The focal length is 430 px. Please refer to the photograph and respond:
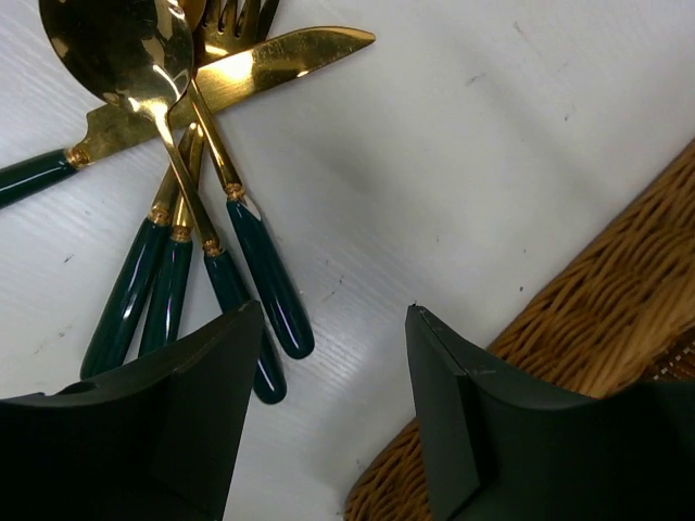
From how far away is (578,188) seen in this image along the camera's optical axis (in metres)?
0.20

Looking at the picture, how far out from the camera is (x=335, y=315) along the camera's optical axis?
0.671 ft

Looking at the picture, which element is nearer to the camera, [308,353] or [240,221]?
[240,221]

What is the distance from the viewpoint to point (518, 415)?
2.01 inches

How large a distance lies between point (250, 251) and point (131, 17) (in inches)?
3.49

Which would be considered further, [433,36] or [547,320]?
[547,320]

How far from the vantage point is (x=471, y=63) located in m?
0.17

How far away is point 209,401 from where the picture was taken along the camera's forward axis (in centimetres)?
9.8

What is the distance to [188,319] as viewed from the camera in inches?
7.46

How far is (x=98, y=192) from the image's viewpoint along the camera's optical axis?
161mm

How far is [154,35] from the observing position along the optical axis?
0.434 feet

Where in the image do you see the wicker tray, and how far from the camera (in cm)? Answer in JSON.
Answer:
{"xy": [608, 293], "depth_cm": 19.3}

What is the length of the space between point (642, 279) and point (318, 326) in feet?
0.48

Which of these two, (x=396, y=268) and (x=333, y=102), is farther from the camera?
(x=396, y=268)

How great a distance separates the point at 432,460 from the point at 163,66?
0.14 m

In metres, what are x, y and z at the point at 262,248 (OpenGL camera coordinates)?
(-0.035, 0.007, -0.177)

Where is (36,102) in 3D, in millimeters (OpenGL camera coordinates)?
(-107, 56, -146)

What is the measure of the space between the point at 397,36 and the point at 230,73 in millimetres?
65
